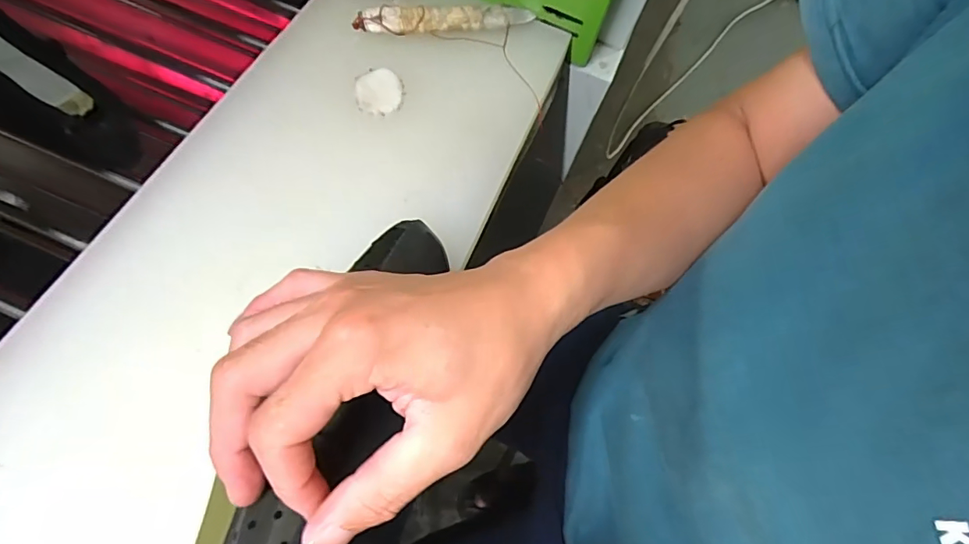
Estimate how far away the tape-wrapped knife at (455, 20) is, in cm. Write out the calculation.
Edges: (353, 20), (534, 20)
True size parallel to the image plane: about 16.8 cm
Apparent size = 534 - 353 = 181 px
Focal length: about 500 px
Depth = focal length * true size / apparent size = 500 * 16.8 / 181 = 46.4 cm
